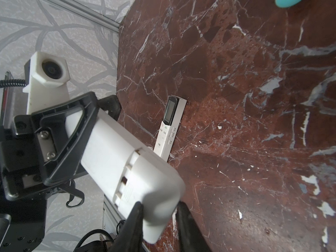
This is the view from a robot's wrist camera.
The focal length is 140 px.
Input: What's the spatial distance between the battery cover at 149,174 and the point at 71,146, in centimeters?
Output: 7.3 cm
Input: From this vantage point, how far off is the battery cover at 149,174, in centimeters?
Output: 9.2 cm
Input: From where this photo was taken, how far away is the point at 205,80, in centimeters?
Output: 24.9 cm
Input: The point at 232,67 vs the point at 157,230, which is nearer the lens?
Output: The point at 157,230
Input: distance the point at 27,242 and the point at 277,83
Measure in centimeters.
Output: 36.6 cm
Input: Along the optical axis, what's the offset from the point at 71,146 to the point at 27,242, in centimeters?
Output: 6.1 cm
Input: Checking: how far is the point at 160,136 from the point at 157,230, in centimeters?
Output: 20.6 cm
